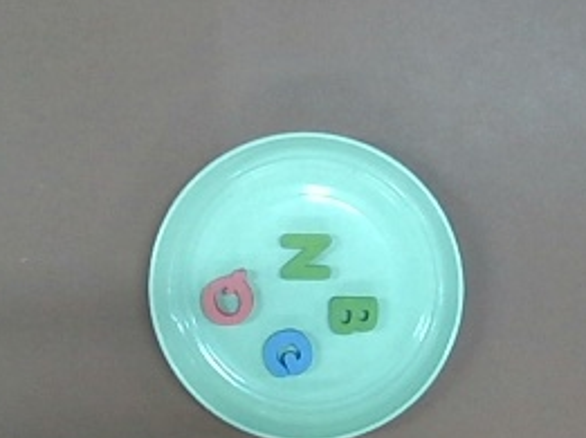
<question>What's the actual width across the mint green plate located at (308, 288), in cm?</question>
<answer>That'd be about 19.9 cm.</answer>
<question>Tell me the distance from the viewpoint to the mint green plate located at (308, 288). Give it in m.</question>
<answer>Roughly 0.570 m from the viewpoint.</answer>
